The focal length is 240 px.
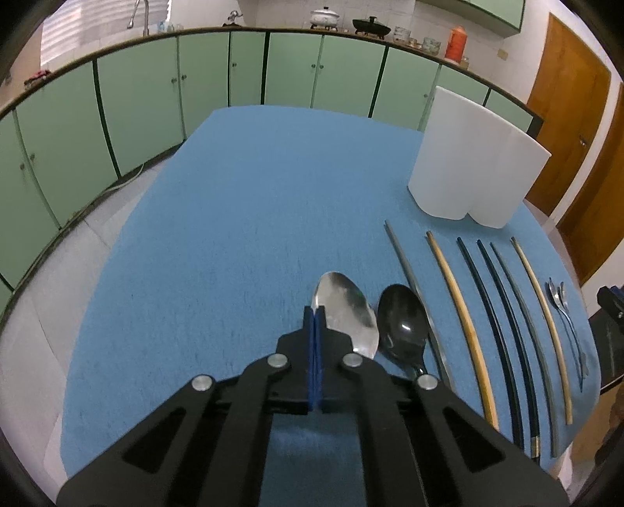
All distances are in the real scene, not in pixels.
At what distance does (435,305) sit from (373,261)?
0.180 feet

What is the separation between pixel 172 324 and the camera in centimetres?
11.8

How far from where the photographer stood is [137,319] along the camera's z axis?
11.5 centimetres

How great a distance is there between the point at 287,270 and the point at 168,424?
0.12m

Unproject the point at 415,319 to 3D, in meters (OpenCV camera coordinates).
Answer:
(0.058, 0.036, 0.124)

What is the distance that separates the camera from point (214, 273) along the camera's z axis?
0.475ft

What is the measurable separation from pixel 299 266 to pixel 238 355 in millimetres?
70

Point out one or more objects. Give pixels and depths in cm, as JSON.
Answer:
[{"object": "blue cloth", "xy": [234, 234], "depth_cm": 16.7}, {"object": "silver spoon", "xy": [347, 308], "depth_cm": 12.5}, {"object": "black spoon", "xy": [404, 324], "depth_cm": 12.2}]

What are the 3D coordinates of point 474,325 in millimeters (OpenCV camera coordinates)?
(118, 50, 142)

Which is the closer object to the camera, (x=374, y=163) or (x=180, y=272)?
(x=180, y=272)

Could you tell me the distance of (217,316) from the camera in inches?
5.00

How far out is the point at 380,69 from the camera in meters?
1.20

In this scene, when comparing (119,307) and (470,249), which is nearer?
(119,307)

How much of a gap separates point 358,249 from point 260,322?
0.289 feet

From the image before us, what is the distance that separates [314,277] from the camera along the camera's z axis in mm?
153

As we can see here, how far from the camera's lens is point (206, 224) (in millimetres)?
171

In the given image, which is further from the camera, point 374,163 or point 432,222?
point 374,163

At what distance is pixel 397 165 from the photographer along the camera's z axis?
27.6cm
